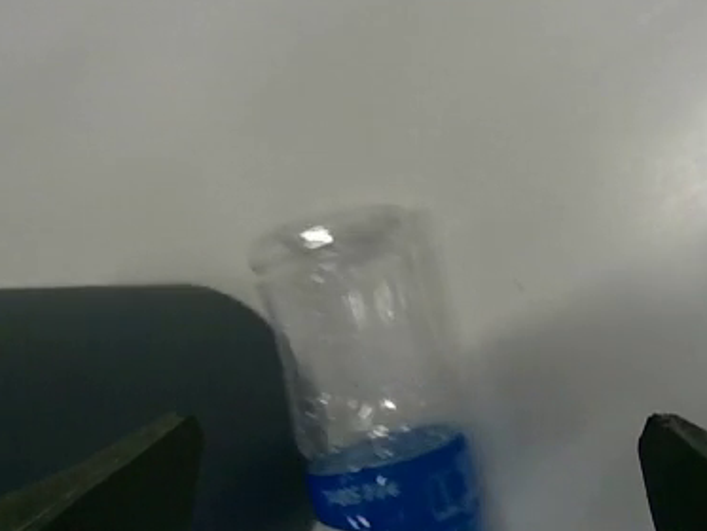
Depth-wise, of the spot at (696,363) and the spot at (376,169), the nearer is the spot at (696,363).
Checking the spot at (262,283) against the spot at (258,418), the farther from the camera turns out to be the spot at (262,283).
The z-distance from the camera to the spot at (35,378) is 22 cm.
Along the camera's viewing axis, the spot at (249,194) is 36 cm out.
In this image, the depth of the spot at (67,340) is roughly 25 cm.
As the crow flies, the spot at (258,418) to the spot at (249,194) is 11 cm.
